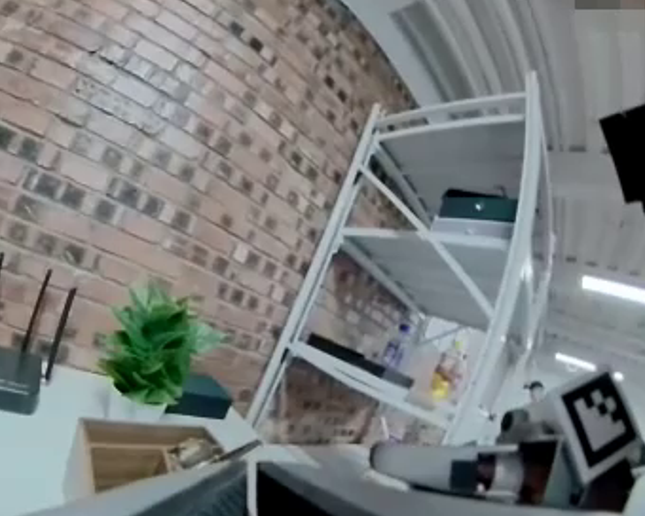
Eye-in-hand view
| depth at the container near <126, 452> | 8.2 inches |
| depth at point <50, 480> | 6.9 inches |
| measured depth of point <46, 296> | 17.2 inches |
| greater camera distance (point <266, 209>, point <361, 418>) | Point <361, 418> |
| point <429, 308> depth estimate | 59.8 inches |
